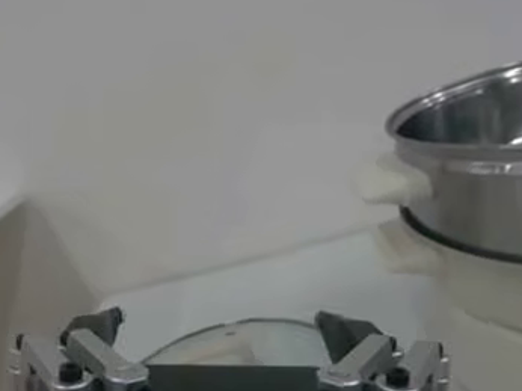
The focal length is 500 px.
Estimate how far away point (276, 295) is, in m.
0.651
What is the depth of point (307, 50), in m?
0.682
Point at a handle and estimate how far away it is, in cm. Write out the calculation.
Location: (391, 183)
Opposite edges: (358, 178), (429, 178)
Apparent size = 429 − 358 = 71 px
Real size ≈ 5.3 cm
Depth = focal length × real size / apparent size = 500 × 5.3 / 71 = 37.3 cm
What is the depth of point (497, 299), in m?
0.324
